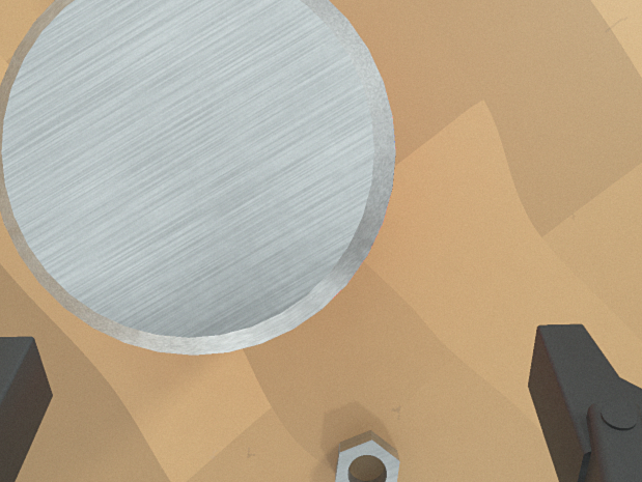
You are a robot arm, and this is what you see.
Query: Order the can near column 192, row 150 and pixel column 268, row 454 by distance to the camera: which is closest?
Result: The can near column 192, row 150.
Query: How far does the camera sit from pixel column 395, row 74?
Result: 9.3 inches.
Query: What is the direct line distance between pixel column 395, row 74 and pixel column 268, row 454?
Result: 5.2 inches.
